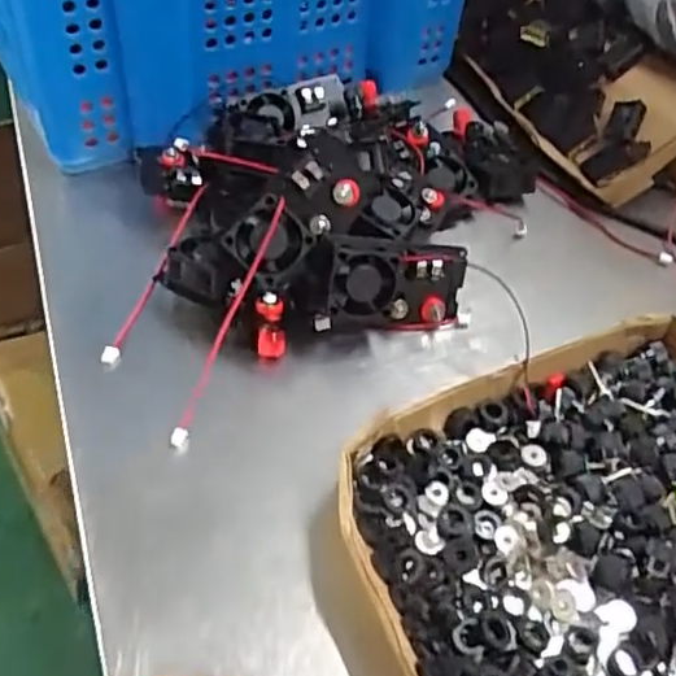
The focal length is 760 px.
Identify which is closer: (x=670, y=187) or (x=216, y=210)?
(x=216, y=210)

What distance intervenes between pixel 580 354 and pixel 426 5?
0.32m

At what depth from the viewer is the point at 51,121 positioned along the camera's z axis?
535 millimetres

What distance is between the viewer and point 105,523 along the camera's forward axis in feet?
1.33

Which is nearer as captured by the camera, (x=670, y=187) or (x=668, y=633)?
(x=668, y=633)

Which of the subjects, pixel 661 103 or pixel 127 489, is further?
pixel 661 103

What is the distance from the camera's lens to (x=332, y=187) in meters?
0.44

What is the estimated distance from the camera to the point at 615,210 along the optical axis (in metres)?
0.55

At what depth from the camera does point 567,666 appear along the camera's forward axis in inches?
13.73

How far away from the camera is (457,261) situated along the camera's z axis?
1.508 ft

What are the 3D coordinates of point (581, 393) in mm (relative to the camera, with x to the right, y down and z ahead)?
(140, 31, 439)

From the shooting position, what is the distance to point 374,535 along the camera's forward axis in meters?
0.38

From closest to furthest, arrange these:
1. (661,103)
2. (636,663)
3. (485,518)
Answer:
(636,663), (485,518), (661,103)

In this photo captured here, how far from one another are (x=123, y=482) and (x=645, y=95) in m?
0.47

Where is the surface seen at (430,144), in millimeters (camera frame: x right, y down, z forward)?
(68, -142, 545)

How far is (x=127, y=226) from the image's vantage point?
53.7 centimetres

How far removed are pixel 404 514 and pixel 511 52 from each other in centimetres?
43.8

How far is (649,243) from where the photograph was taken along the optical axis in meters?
0.54

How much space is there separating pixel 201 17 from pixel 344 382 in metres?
0.27

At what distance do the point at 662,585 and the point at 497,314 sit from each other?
0.631 ft

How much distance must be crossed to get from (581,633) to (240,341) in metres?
0.23

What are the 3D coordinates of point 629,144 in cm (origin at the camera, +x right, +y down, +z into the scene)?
(21.9, -14.5, 54.9)

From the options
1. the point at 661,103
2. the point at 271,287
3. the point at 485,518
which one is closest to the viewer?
the point at 485,518
